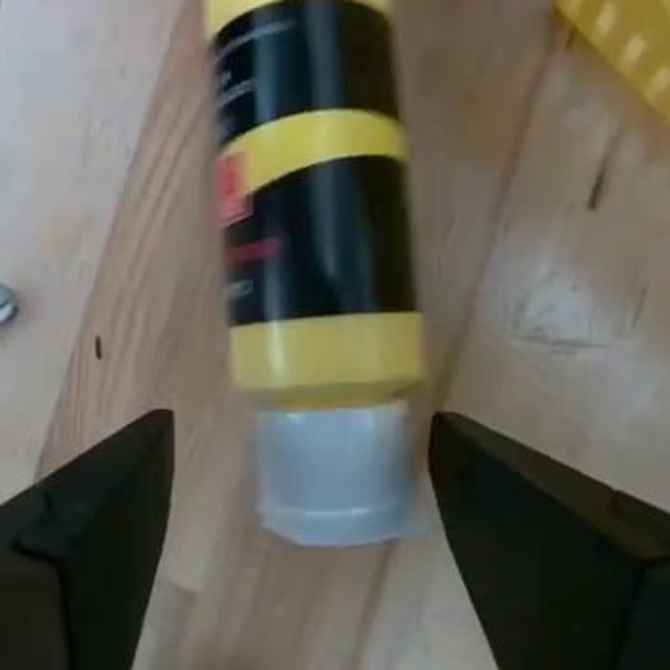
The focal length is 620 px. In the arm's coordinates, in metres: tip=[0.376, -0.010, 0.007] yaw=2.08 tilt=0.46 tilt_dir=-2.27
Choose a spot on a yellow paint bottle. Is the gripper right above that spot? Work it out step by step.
Yellow paint bottle: pixel (324, 315)
Where the gripper would land: (305, 434)
Error right in the picture ≈ 0.004 m
Error up in the picture ≈ 0.020 m
Picture right, in the arm's axes = (cos(yaw), sin(yaw)) = (cos(2.08), sin(2.08)) = (-0.487, 0.873)
Picture up, in the arm's axes = (-sin(yaw), cos(yaw)) = (-0.873, -0.487)
Move = error right × picture right + error up × picture up = 0.004 × (-0.487, 0.873) + 0.020 × (-0.873, -0.487) = (-0.019, -0.006) m
New position = tip + move = (0.376, -0.010) + (-0.019, -0.006) = (0.357, -0.016) m
Distance to move = √((-0.019)² + (-0.006)²) = 0.01992 m
Lined up (within 0.02 m)? 0.01992 < 0.02, so yes
